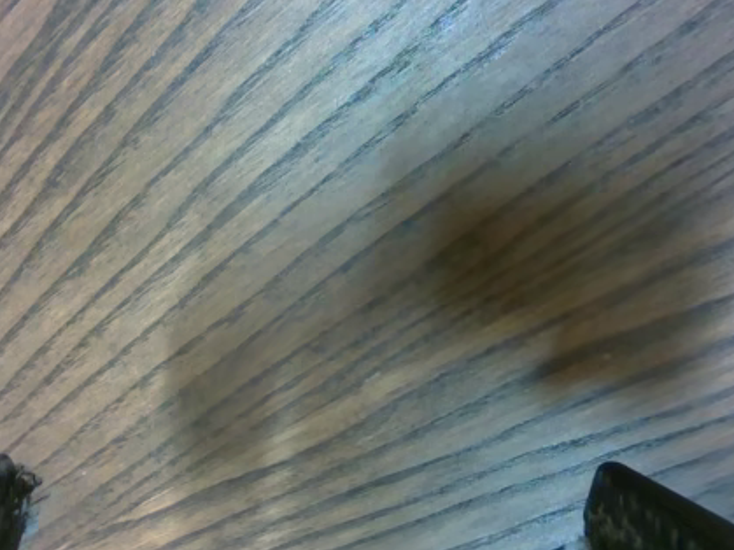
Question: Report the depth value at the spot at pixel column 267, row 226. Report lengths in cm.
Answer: around 12.9 centimetres

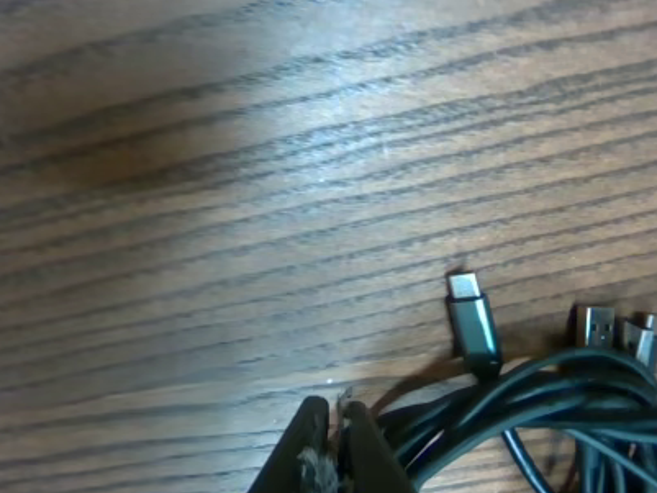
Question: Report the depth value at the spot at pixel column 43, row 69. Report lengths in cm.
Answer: around 12.2 centimetres

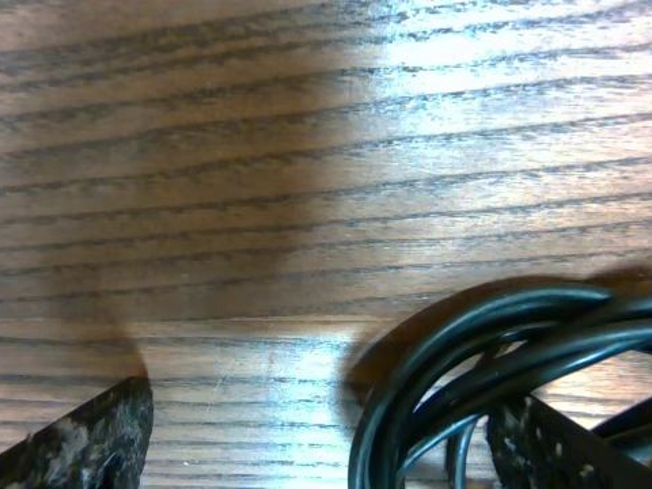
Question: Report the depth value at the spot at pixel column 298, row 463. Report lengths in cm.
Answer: around 10.6 centimetres

